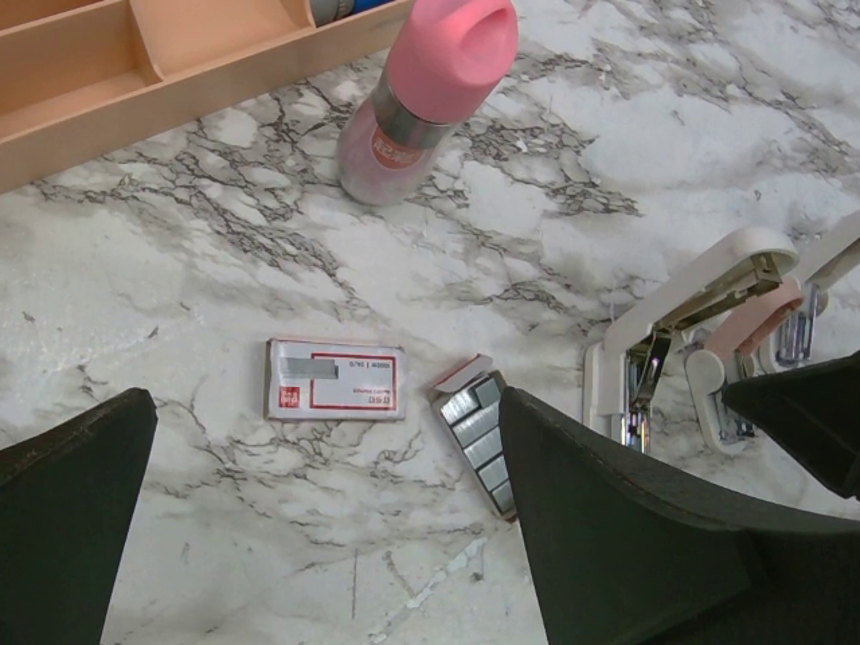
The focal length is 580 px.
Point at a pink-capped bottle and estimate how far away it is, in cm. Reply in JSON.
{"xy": [456, 40], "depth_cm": 19.5}
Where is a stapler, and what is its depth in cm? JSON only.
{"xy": [734, 274], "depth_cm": 25.6}
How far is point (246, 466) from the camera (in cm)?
28.1
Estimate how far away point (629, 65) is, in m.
0.390
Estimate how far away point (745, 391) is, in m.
0.318
